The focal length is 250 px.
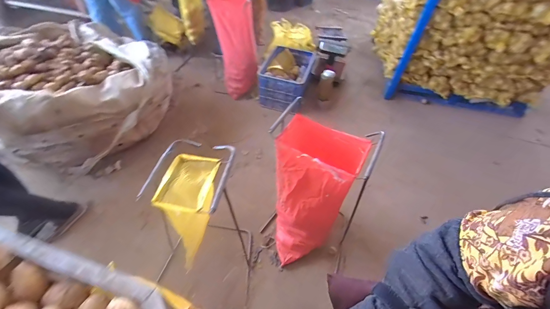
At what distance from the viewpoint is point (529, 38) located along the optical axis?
1.883 metres

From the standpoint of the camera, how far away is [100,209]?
147.1 centimetres

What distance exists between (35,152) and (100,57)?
0.690 m

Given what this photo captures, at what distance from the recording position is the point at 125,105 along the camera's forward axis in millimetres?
1443

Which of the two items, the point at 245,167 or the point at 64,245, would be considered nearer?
the point at 64,245

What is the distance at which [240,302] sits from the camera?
117.1 cm

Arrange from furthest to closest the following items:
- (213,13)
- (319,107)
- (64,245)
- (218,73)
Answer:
(218,73)
(319,107)
(213,13)
(64,245)

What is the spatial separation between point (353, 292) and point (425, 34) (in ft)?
7.055

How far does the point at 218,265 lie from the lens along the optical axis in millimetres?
1200

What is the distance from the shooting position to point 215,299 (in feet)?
3.736

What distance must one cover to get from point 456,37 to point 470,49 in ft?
0.563

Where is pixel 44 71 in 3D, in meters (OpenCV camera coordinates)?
(-1.287, -0.464, 1.396)

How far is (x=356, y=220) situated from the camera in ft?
4.878

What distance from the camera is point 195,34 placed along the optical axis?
2422 mm

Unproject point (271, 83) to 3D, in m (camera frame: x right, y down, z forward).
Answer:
(-0.025, -0.570, 2.005)

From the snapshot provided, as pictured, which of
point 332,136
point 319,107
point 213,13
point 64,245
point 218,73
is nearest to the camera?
point 332,136

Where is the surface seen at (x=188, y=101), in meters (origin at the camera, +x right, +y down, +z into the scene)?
(-0.709, -0.434, 2.060)

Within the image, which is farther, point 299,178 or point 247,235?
point 247,235

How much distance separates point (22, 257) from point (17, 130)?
1.166 m

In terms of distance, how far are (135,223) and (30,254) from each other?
4.123 ft

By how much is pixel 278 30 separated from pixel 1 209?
2.335 meters

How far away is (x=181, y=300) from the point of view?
965mm

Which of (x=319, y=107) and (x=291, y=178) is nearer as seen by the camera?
(x=291, y=178)
